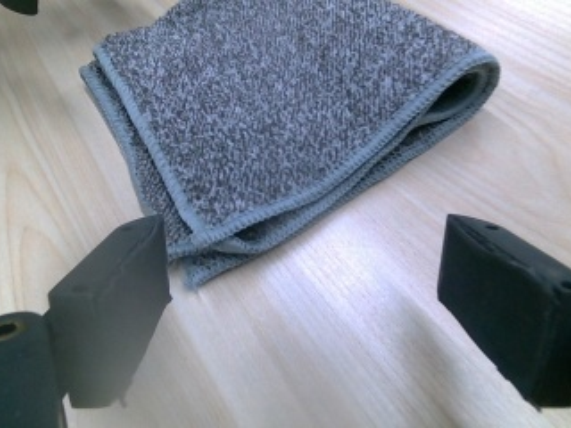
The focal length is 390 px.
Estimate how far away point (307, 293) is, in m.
0.13
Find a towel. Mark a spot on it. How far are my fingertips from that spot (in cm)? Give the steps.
Where the fingertips would meet: pixel (301, 243), depth ≈ 11.2 cm
Towel: pixel (270, 100), depth ≈ 16.5 cm
Ahead = object depth - fingertip depth = 16.5 - 11.2 = 5.3 cm
Right of the fingertips ≈ -0.9 cm
Down from the fingertips ≈ -5.7 cm
Distance = √(ahead² + right² + down²) = √(5.3² + (-0.9)² + (-5.7)²) = 7.8 cm
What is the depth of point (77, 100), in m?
0.21
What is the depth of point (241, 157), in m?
0.15
